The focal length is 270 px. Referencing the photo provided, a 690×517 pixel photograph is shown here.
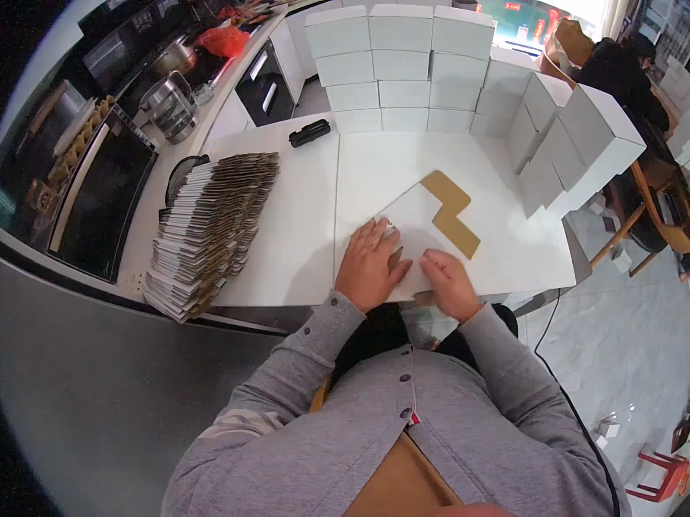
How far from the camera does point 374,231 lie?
0.508 m

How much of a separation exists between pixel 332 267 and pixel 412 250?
0.162m

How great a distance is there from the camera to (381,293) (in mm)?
460

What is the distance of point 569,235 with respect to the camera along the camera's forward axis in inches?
29.39

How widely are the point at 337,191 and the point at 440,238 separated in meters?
0.249

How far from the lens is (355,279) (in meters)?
0.451

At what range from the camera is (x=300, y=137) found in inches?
25.30

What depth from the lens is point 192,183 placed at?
48.8cm

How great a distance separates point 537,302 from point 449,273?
669 mm

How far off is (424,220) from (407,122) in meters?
0.291

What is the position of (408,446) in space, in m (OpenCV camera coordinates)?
(0.062, 0.205, 0.229)

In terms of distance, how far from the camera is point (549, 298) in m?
0.703

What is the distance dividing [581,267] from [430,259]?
75.9 centimetres

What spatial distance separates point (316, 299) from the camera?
50.8 cm

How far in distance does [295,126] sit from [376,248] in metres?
0.436

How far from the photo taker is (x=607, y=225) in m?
1.217

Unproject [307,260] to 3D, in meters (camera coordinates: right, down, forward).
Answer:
(-0.077, 0.004, 0.545)

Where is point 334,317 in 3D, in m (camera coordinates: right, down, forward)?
(-0.018, 0.096, 0.429)
